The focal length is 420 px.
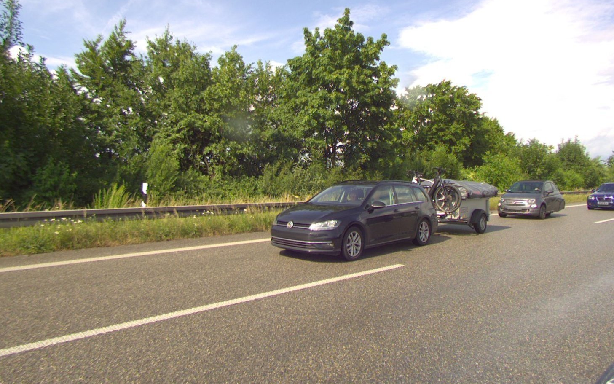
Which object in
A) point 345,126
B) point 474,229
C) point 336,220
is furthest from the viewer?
point 345,126

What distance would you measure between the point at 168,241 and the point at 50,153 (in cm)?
476

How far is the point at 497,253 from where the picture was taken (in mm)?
8553

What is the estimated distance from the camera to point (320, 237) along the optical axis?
291 inches

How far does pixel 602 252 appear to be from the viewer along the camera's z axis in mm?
8828

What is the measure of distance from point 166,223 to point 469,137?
95.9ft

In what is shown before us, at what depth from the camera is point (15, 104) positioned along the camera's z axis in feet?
35.9

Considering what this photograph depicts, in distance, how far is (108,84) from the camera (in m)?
20.0

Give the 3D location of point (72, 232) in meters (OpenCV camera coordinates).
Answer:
(-4.99, 0.82, 8.69)

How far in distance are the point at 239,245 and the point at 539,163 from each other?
34109 mm

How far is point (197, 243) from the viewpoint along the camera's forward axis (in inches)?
370

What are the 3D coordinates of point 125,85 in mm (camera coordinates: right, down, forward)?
(-9661, -5429, 21596)

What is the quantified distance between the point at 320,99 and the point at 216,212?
9.13 metres

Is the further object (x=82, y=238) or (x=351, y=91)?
(x=351, y=91)

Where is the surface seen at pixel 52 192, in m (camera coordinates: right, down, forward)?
(-6.77, 0.00, 10.76)

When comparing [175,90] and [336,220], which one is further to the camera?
[175,90]

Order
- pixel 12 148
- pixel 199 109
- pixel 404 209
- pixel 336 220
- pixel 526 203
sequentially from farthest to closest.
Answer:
pixel 199 109
pixel 526 203
pixel 12 148
pixel 404 209
pixel 336 220

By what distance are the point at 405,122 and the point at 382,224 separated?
32.8 meters

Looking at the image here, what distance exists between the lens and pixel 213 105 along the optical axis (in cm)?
1725

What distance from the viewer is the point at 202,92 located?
1753cm

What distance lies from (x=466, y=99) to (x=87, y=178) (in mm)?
29868

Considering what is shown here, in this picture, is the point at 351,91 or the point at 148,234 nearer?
the point at 148,234

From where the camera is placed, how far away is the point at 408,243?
31.6ft
